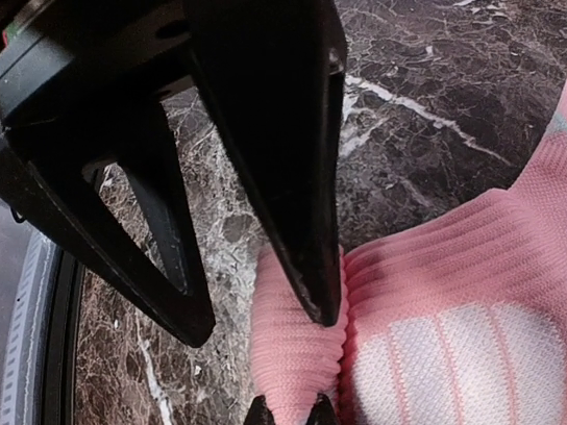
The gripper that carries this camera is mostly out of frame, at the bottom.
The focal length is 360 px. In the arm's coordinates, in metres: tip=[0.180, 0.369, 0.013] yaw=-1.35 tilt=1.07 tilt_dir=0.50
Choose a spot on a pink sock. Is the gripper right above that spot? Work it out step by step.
Pink sock: at (455, 325)
Spot straight below the gripper: (312, 414)
Error right in the picture: about 0.049 m
Error up in the picture: about 0.019 m
Picture right, in the arm's axes = (cos(yaw), sin(yaw)) = (cos(-1.35), sin(-1.35)) = (0.219, -0.976)
Picture up, in the arm's axes = (-sin(yaw), cos(yaw)) = (0.976, 0.219)
Move = error right * picture right + error up * picture up = 0.049 * (0.219, -0.976) + 0.019 * (0.976, 0.219) = (0.029, -0.044) m
Target = tip + move = (0.180, 0.369) + (0.029, -0.044) = (0.209, 0.325) m
Distance to move = sqrt(0.029^2 + (-0.044)^2) = 0.053 m
Lined up (within 0.02 m)? 0.053 >= 0.02, so no
